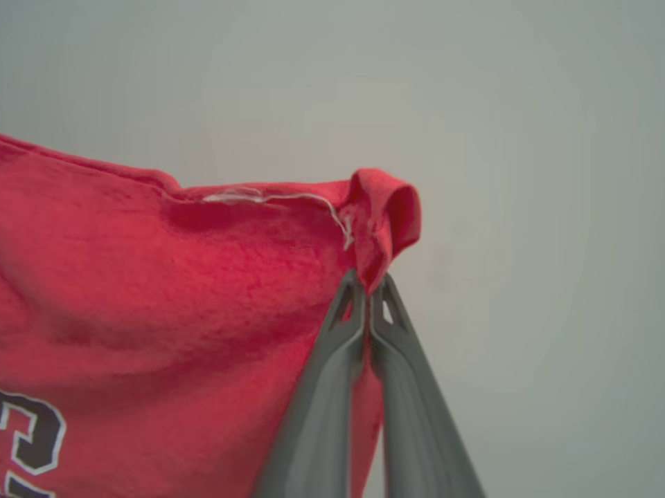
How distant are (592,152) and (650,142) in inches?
1.76

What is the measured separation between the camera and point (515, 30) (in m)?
0.282

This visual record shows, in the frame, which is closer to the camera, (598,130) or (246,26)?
(598,130)

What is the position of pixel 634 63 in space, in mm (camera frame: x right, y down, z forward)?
(256, -158, 263)

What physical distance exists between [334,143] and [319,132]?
0.020m

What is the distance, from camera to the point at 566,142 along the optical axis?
0.937 ft

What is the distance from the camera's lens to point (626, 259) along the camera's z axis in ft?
0.947

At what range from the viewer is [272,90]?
1.165 ft

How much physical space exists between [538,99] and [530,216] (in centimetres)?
10.4

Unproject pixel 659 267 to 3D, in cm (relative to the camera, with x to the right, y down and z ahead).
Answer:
(29.4, 1.7, 28.1)

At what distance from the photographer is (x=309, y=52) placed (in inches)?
13.17

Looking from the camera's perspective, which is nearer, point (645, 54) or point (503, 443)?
point (645, 54)

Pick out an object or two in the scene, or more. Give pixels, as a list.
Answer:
- loose white thread (256, 198)
- garment (120, 290)

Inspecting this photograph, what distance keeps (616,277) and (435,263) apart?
0.544ft

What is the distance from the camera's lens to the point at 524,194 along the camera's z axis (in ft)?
1.007

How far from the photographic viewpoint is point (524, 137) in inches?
11.68

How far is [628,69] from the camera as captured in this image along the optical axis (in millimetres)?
264
